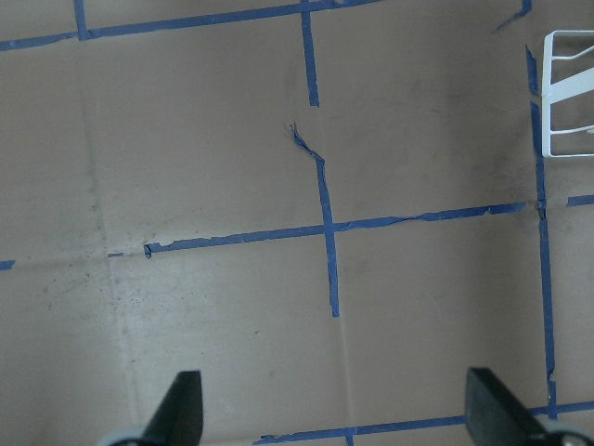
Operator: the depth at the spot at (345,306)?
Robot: 0.485 m
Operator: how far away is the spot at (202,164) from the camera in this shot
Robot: 0.472 m
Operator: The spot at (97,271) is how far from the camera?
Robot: 0.482 m
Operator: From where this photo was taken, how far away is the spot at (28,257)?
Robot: 0.481 m
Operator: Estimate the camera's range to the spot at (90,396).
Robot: 0.495 m
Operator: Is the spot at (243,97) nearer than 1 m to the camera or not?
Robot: Yes
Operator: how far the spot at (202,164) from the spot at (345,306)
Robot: 0.224 m
